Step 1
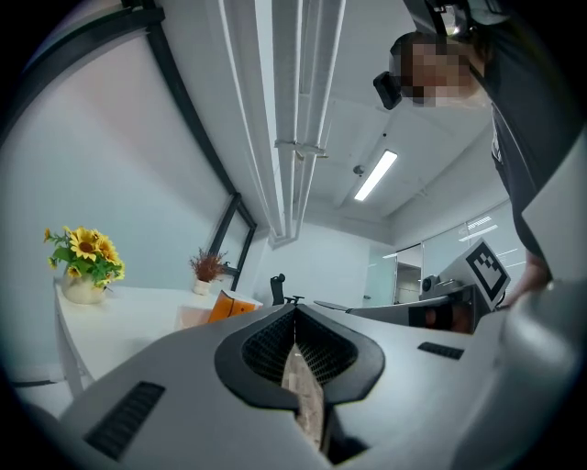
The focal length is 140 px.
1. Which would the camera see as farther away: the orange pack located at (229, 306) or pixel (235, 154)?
Looks like pixel (235, 154).
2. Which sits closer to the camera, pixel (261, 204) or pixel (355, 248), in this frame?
Going with pixel (261, 204).
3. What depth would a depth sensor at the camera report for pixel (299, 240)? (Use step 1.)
The depth is 3.40 m.
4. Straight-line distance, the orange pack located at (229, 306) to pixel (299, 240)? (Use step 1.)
They're about 3.18 m apart.
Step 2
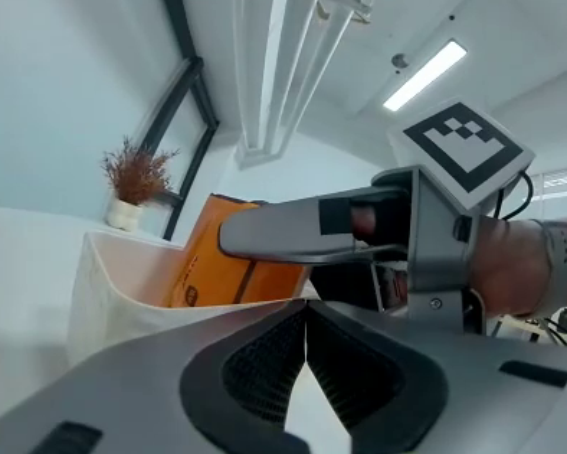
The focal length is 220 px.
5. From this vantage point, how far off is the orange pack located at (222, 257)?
Maybe 0.14 m.
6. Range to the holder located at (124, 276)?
The holder located at (124, 276) sits about 0.16 m away.
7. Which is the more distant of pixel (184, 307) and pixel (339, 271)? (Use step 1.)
Pixel (339, 271), by depth.
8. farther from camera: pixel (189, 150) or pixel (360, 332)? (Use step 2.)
Pixel (189, 150) lies farther out.
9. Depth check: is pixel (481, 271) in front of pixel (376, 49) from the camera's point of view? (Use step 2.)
yes
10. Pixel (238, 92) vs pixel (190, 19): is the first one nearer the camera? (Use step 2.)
no
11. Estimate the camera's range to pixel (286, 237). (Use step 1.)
Somewhere near 3.41 m.
